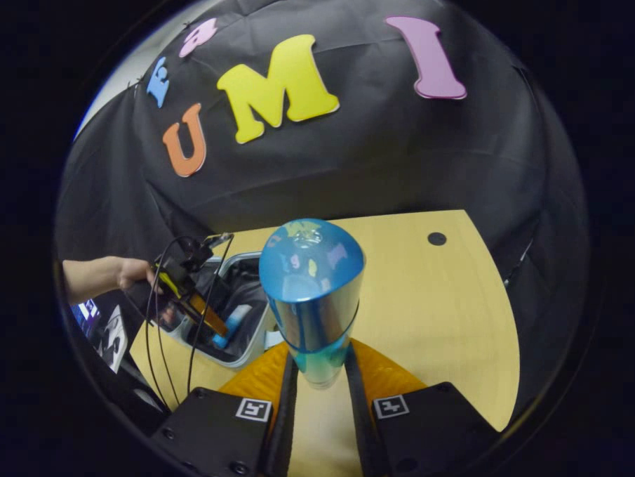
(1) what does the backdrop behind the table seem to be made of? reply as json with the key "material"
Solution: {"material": "fabric"}
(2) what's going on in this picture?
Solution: a gripper holds up a shiny blue object over a light wooden table, while a hand on the left holds another device over a bin, with colorful letters on a black backdrop behind.
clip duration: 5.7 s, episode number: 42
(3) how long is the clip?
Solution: the clip is 5.7 s long.
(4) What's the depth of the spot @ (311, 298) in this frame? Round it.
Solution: ~6cm
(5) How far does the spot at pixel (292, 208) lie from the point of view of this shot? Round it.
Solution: ~86cm
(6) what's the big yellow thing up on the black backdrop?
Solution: a letter m
